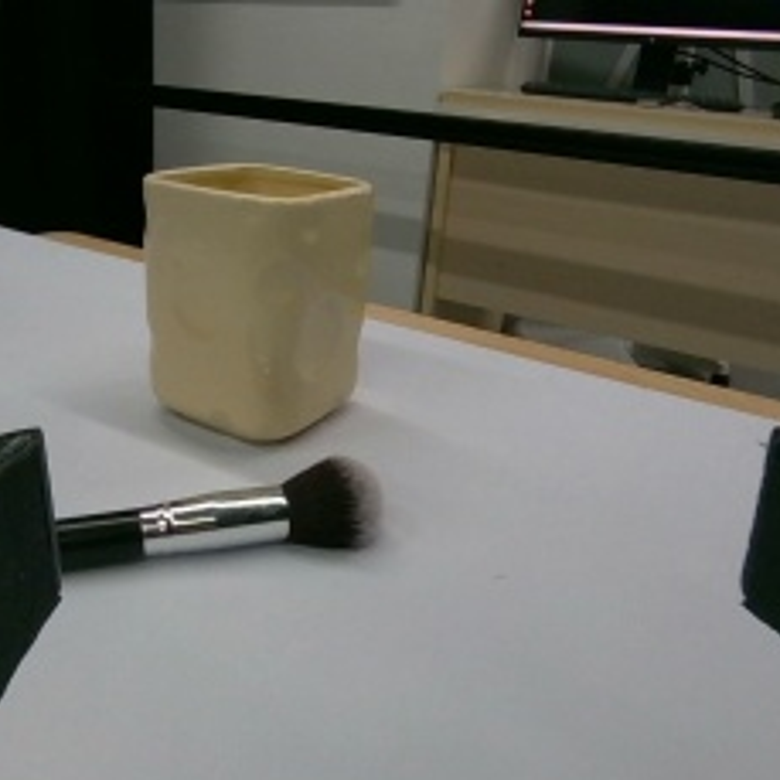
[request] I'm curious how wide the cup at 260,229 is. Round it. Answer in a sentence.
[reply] From the image, the width of the cup at 260,229 is estimated at 4 inches.
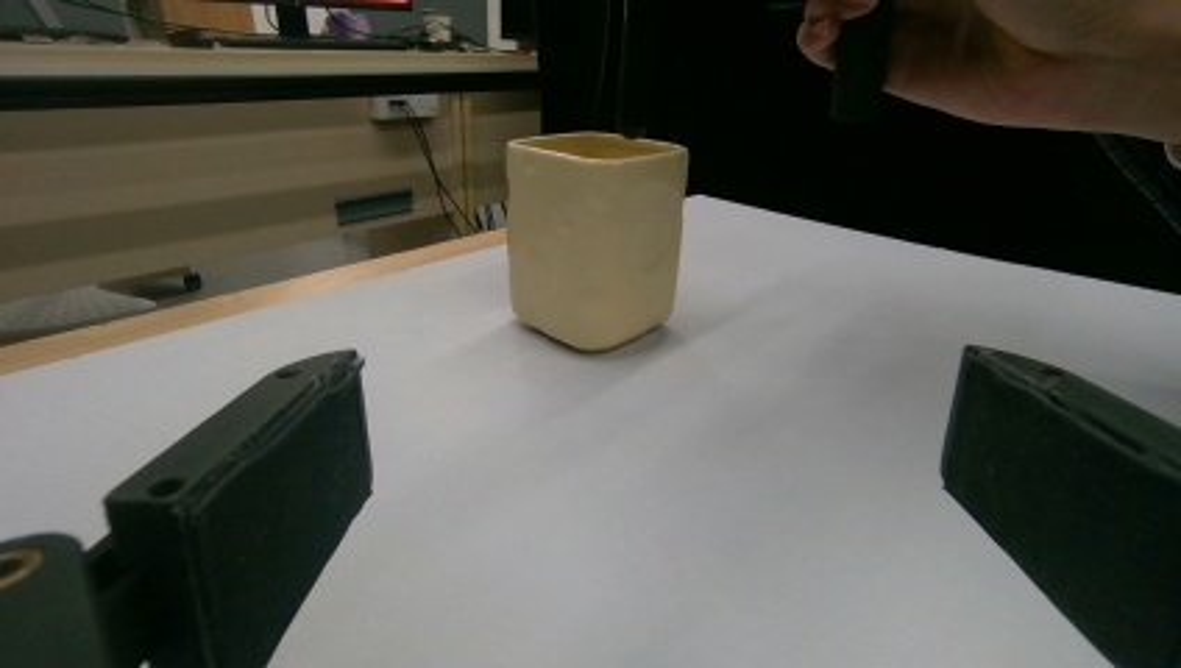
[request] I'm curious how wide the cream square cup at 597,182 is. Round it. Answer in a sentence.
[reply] From the image, the width of the cream square cup at 597,182 is estimated at 4 inches.
